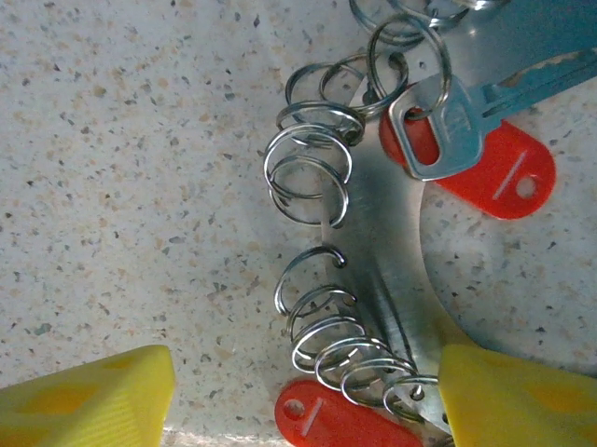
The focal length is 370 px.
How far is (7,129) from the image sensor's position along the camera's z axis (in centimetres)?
12.0

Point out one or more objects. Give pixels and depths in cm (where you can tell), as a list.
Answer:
- red plastic tag (499, 177): 9.6 cm
- keyring (392, 261)
- silver key (438, 121): 9.3 cm

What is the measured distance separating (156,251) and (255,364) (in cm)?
4.8

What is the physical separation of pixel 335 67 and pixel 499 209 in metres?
0.059

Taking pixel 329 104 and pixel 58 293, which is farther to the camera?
pixel 58 293

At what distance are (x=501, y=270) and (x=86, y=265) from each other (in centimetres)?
12.9

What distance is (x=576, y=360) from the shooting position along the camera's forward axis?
0.100 metres

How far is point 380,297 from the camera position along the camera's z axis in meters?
0.106

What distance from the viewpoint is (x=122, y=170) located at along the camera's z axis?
0.115 meters

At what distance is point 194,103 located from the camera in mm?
109

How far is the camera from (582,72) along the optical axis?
8.9 cm

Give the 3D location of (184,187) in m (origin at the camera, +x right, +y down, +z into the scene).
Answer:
(-0.036, -0.012, 0.112)

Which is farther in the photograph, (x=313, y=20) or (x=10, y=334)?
(x=10, y=334)

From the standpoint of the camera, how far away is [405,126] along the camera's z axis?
0.096 meters

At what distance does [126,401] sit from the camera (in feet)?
0.232

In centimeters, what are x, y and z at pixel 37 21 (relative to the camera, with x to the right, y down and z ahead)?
(-8.2, -6.5, 11.3)

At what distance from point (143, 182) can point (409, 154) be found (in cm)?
8.0
